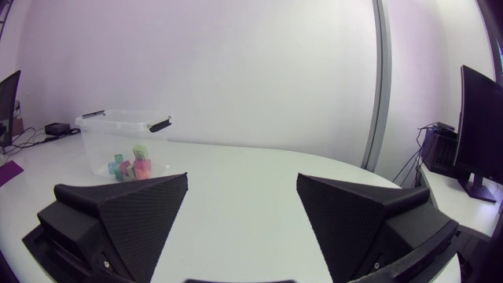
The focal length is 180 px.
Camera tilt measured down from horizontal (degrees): 17 deg
